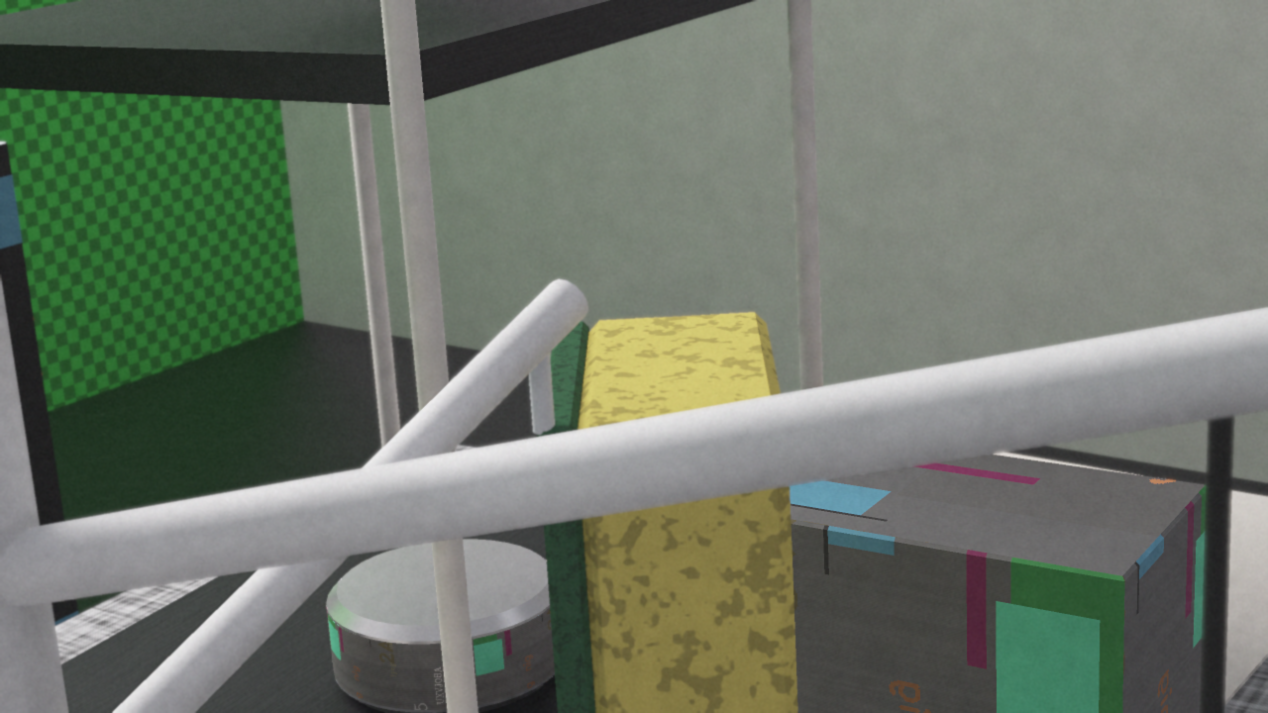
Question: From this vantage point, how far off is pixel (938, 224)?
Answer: It's roughly 333 centimeters from the lens.

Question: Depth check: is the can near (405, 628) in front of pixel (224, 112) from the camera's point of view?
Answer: Yes.

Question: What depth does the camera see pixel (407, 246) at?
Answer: Approximately 55 centimeters.

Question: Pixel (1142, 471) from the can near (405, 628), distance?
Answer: Just about 266 centimeters.

